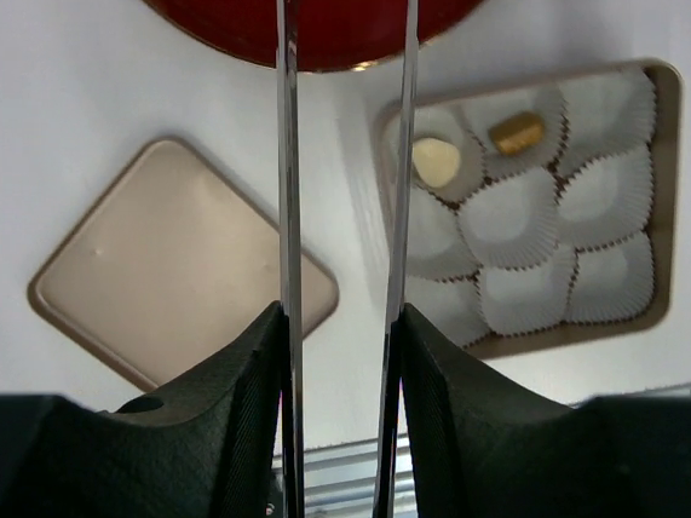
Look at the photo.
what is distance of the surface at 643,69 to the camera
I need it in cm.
29.1 cm

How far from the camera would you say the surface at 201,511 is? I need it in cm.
6.4 cm

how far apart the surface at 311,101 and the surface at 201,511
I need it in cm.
30.2 cm

